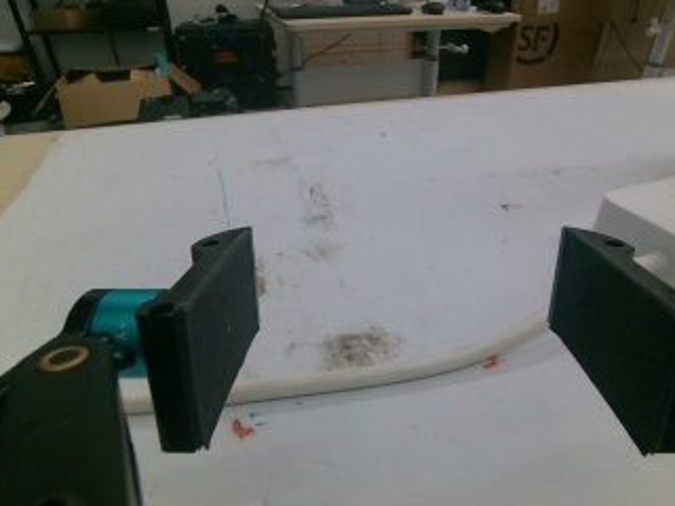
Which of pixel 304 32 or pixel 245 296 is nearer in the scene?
pixel 245 296

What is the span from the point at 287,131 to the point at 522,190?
216 millimetres

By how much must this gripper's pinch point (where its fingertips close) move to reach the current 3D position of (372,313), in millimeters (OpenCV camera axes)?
(0, 20, 97)

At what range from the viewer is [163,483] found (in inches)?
5.76

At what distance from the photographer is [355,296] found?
0.220 meters

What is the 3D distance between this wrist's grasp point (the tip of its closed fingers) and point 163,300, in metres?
0.057

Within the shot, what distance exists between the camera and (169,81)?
7.651 ft

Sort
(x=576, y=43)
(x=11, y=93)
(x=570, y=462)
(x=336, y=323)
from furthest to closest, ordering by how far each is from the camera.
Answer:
(x=11, y=93) → (x=576, y=43) → (x=336, y=323) → (x=570, y=462)

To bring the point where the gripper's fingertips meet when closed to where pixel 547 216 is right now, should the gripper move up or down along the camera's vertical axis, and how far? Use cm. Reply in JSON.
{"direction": "up", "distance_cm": 3.0}

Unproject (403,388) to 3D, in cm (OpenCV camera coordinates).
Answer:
(2.5, 5.2, 17.3)

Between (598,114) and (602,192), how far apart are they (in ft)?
0.639

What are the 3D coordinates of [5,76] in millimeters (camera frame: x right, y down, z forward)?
(-1886, -1004, 2708)

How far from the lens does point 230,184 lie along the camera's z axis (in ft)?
1.078

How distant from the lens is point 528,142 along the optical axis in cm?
38.8

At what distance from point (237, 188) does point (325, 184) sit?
0.202 feet

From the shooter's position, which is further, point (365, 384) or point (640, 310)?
point (365, 384)

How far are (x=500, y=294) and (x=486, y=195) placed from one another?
109 mm

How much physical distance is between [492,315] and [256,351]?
0.106 metres

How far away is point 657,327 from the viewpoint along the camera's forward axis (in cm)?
7.2

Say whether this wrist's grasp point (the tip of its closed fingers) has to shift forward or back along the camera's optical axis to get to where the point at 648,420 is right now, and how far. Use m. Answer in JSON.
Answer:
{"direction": "back", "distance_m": 0.039}

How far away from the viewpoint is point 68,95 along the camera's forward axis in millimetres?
2141

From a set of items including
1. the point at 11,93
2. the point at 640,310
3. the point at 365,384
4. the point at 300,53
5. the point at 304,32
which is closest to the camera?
the point at 640,310

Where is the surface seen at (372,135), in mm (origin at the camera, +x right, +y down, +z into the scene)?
(31, -104, 405)

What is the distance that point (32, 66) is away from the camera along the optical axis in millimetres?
2724

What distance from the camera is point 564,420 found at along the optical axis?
0.157 metres

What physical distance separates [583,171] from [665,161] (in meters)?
0.078

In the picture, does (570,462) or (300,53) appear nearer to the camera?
(570,462)
